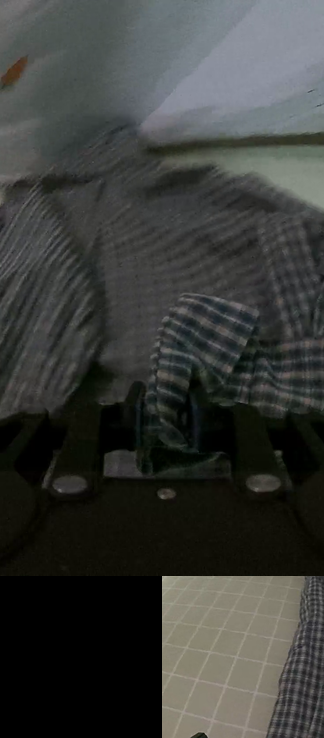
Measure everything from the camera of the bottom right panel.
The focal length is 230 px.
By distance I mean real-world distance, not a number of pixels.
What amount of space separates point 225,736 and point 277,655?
133 millimetres

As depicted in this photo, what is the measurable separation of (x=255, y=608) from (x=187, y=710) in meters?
0.206

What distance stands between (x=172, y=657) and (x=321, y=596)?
245 mm

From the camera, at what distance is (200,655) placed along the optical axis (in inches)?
12.50

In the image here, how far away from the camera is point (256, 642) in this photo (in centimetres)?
32.8

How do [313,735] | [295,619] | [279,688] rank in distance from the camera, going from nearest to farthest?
1. [313,735]
2. [279,688]
3. [295,619]

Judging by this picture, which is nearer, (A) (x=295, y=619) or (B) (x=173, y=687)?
(B) (x=173, y=687)

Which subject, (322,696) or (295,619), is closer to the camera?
(322,696)

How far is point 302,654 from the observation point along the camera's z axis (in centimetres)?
27.4

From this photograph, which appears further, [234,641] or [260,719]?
[234,641]

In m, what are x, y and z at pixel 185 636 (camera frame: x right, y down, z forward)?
(-0.091, -0.032, 0.344)

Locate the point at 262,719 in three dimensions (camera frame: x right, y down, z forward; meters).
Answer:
(0.022, 0.070, 0.250)

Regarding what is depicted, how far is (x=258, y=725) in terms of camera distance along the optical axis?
0.806 ft

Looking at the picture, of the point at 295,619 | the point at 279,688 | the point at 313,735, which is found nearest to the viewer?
the point at 313,735

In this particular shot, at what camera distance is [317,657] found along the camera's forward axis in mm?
270

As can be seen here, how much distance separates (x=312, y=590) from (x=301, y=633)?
10.2 centimetres

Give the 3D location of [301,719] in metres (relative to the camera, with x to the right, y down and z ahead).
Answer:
(0.061, 0.065, 0.226)

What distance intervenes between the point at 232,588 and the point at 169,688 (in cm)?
23.5

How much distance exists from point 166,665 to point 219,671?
8.0cm

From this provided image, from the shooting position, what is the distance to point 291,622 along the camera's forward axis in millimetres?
354

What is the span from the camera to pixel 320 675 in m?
0.256

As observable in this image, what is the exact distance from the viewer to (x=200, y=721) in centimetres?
25.3

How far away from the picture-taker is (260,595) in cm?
40.6
